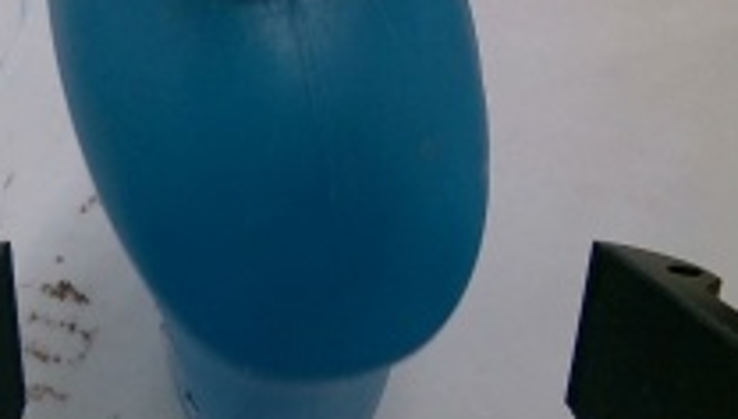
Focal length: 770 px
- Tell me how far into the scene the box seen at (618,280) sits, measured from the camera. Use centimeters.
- no box in this image
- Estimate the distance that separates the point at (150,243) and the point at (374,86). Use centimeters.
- approx. 3.2 centimeters
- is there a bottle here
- yes
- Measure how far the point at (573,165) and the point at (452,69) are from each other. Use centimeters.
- approx. 20.4 centimeters
